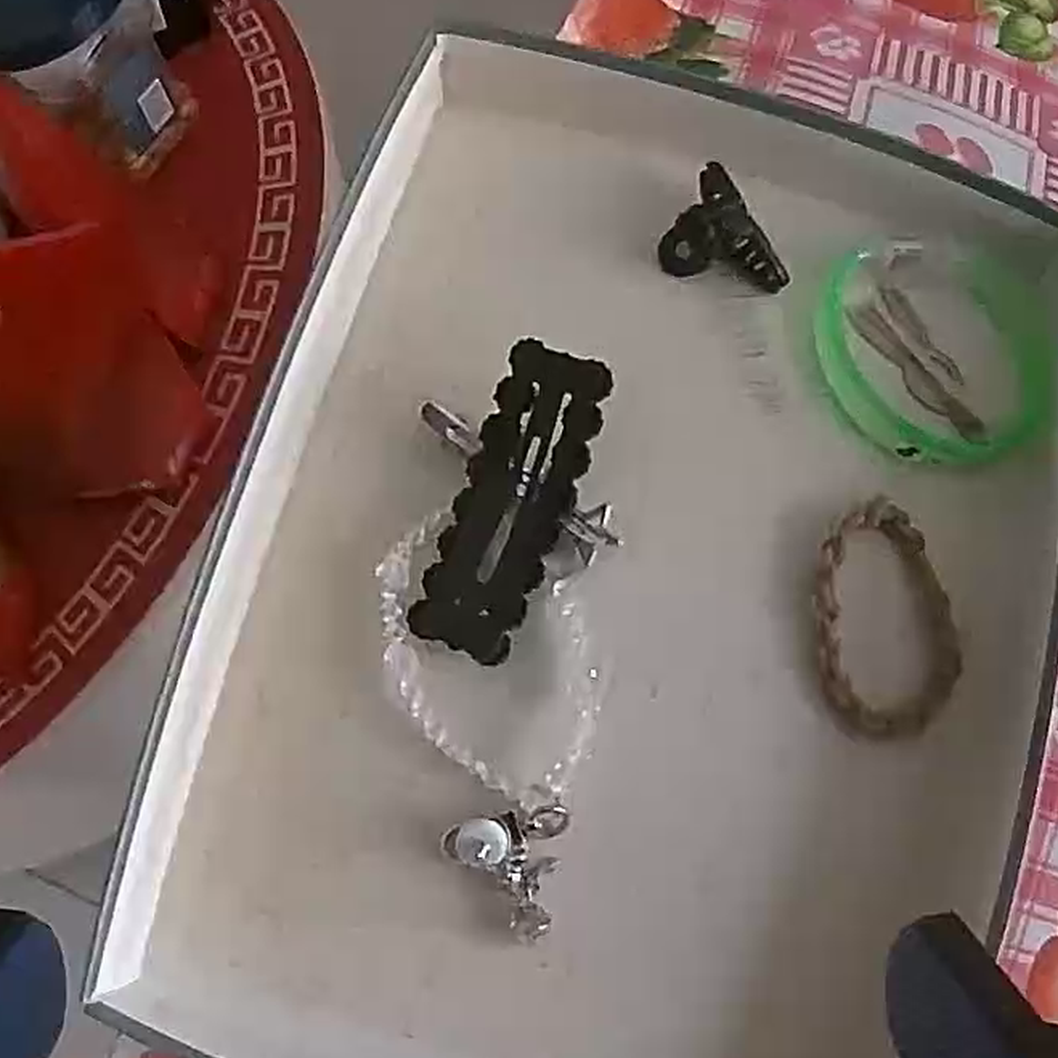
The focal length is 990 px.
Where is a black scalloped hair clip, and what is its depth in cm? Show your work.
Pixel: (520, 498)
Edges: (458, 651), (573, 357)
Apparent size = sqrt((573 - 458)^2 + (651 - 357)^2) = 316 px
True size ≈ 8.0 cm
Distance from the camera = focal length * true size / apparent size = 990 * 8.0 / 316 = 25.1 cm
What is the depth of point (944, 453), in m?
0.257
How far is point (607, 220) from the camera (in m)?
0.278
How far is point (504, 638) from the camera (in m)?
0.248
